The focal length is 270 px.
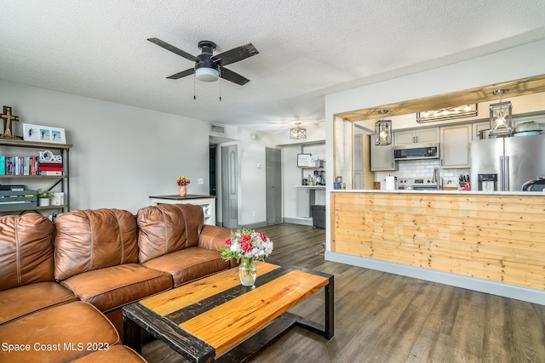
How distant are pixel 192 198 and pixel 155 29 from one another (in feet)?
8.91

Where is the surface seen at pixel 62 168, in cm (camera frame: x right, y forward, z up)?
(-310, 395, 19)

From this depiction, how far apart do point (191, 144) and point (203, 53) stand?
3.43 meters

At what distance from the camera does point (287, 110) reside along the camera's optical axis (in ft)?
17.1

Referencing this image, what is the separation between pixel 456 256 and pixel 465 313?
33.7 inches

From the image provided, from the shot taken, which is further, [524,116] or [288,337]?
[524,116]

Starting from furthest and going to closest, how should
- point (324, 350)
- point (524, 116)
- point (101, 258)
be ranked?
point (524, 116) → point (101, 258) → point (324, 350)

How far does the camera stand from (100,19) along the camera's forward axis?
2307 millimetres

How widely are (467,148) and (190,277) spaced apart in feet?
17.5

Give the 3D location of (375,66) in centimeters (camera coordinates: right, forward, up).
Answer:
(126, 324, 140)

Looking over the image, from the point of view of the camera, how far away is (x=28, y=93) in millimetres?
3803

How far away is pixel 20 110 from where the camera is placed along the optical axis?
147 inches

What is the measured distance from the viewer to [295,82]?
12.3 ft

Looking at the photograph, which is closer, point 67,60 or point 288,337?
point 288,337

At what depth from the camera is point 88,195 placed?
4352 mm

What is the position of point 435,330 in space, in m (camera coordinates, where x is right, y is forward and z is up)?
(1.31, 2.15, -1.20)

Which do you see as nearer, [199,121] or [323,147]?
[199,121]

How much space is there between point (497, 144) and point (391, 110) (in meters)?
1.87

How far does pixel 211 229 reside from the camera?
3197 mm

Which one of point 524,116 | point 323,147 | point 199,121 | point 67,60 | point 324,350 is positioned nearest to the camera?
point 324,350

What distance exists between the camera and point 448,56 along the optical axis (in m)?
2.98

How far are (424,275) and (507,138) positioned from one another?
2.72 meters

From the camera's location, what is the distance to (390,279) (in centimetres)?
330
